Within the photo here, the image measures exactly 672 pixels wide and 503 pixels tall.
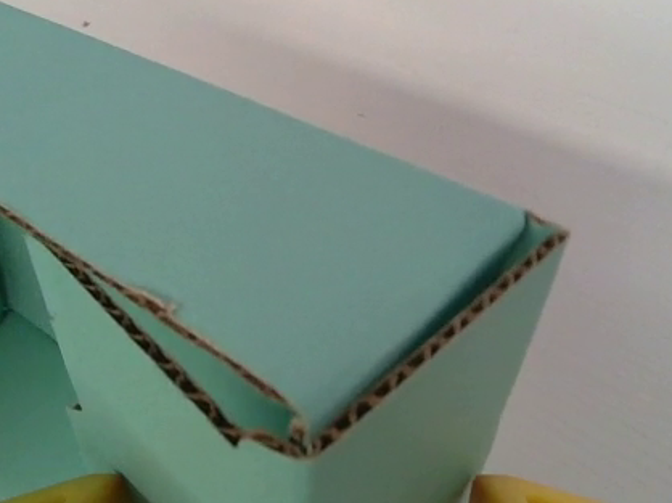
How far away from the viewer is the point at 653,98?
0.871 ft

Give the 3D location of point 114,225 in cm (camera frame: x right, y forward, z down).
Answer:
(-2.5, 6.9, -0.3)

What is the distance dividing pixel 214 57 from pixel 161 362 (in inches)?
11.71

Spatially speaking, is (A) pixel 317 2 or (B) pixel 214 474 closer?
(B) pixel 214 474

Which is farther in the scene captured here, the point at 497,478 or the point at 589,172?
the point at 589,172

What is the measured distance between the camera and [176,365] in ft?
0.21

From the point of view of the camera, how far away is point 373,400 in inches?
2.26

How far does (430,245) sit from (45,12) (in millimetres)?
400

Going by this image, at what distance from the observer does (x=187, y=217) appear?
72 mm

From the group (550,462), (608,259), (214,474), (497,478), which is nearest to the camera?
(214,474)

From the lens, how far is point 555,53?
287 mm

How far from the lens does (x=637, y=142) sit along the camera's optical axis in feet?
0.84

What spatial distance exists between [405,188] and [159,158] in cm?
3.2

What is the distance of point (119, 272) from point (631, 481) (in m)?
0.19

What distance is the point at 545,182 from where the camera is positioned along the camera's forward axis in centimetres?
25.7

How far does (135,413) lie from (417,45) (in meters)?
0.27

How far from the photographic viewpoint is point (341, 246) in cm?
6.9

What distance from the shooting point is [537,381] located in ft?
0.72

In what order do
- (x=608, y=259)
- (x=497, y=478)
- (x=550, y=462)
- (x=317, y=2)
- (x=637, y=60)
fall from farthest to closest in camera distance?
(x=317, y=2)
(x=637, y=60)
(x=608, y=259)
(x=550, y=462)
(x=497, y=478)

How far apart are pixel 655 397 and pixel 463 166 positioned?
4.48 inches

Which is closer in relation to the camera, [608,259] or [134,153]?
[134,153]

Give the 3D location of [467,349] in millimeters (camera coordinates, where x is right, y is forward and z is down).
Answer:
(14, 68, 11)

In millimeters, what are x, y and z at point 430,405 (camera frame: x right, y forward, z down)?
(10, 68, 17)
